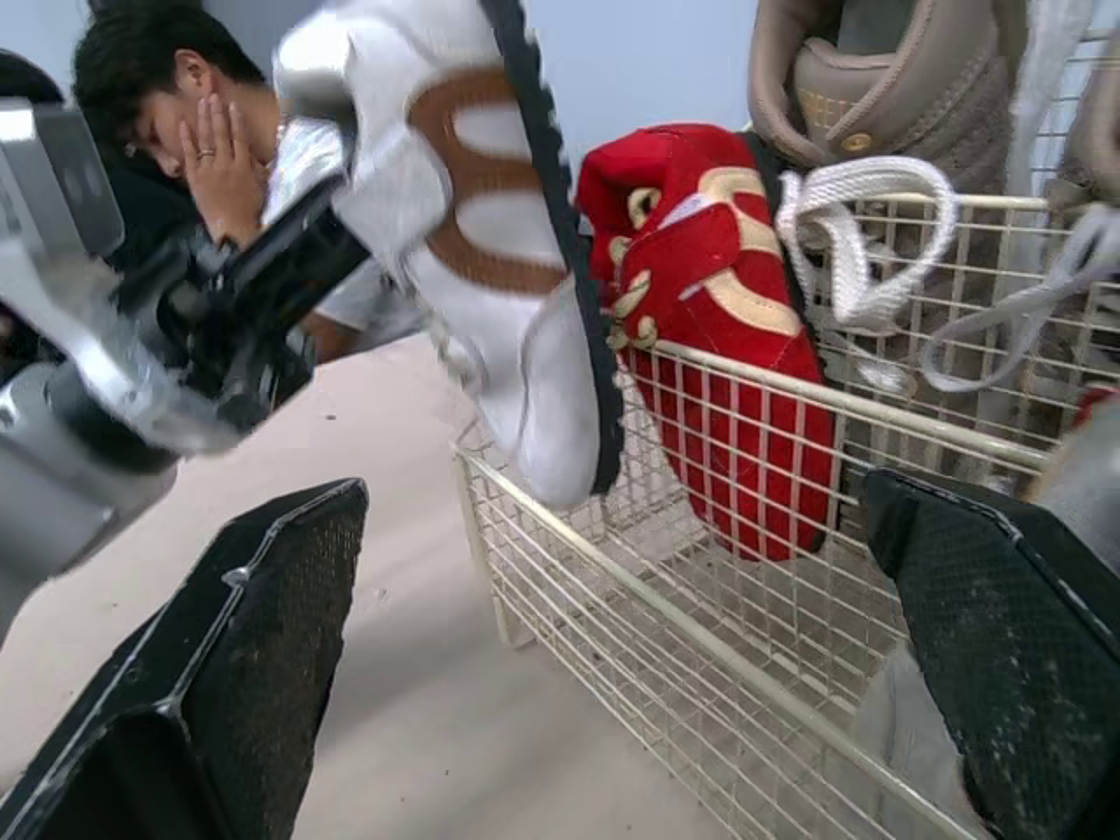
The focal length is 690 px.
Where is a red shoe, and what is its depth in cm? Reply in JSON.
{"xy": [686, 252], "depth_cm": 21.8}
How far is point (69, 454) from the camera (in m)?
0.200
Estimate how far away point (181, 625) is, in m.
0.062
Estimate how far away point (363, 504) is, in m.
0.098
